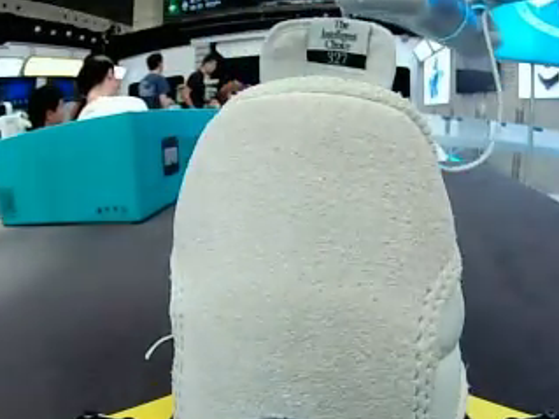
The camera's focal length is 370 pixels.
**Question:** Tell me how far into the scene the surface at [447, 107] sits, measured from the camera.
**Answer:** 5.436 meters

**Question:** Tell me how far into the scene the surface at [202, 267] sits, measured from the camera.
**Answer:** 0.069 meters

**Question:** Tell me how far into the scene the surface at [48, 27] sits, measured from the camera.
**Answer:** 5.747 meters

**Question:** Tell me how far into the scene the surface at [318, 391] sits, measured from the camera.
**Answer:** 0.057 meters

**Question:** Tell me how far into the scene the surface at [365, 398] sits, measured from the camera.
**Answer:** 0.055 meters

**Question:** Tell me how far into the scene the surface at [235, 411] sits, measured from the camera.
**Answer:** 0.059 meters

